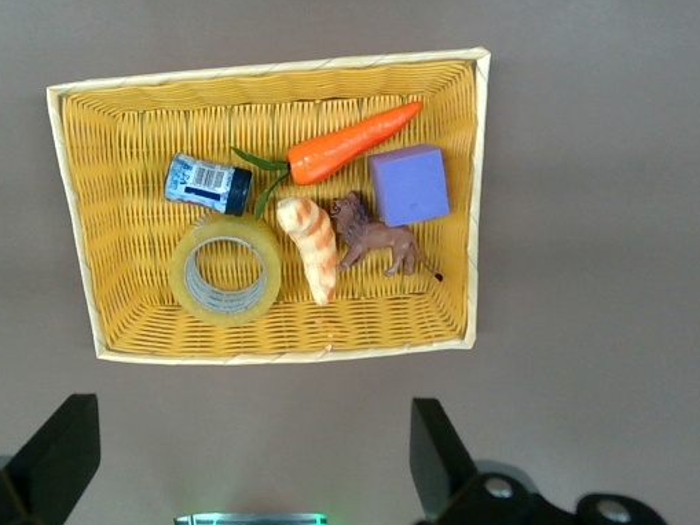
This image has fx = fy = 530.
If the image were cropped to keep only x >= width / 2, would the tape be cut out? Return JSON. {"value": "yes"}
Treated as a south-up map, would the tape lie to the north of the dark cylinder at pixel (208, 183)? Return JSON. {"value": "yes"}
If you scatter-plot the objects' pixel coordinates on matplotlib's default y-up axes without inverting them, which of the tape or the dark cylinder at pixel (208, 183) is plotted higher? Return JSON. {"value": "the tape"}
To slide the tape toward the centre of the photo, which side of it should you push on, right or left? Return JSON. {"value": "left"}
